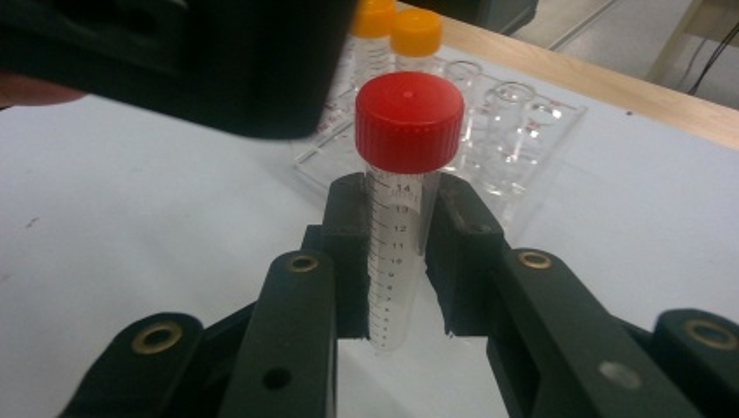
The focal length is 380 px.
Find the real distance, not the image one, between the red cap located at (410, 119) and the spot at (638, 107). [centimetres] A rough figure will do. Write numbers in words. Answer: thirty-nine centimetres
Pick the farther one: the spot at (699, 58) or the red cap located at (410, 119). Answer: the spot at (699, 58)
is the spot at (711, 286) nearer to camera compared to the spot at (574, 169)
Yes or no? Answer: yes
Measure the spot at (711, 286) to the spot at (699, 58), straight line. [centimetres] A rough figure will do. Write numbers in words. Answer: one hundred thirty-eight centimetres
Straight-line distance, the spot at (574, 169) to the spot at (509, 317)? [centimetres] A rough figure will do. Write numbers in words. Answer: twenty-three centimetres
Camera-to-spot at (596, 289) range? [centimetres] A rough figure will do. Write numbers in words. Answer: twenty-one centimetres
